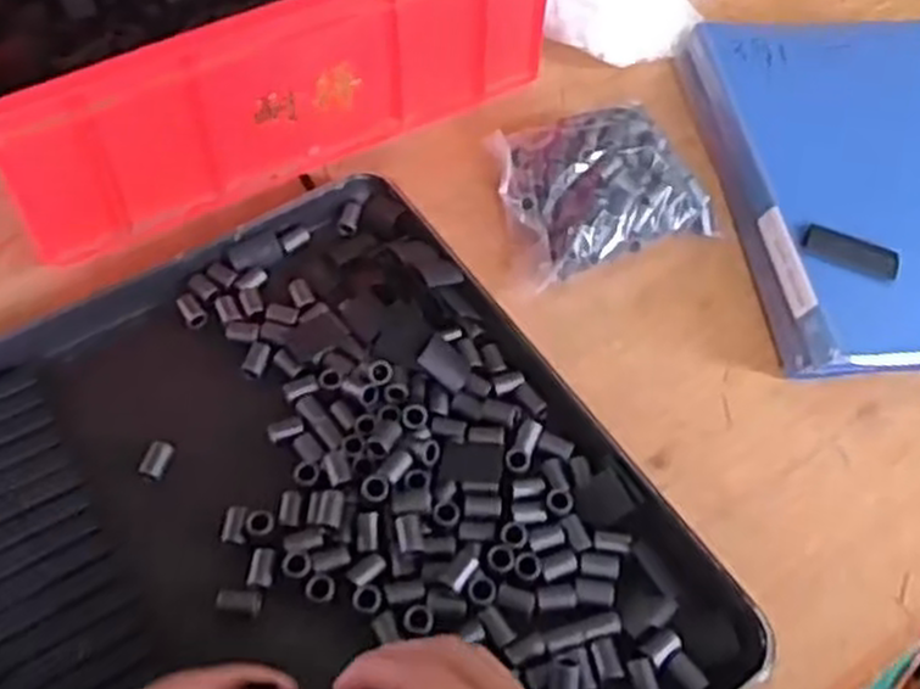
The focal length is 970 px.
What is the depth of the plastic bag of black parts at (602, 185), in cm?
66.0
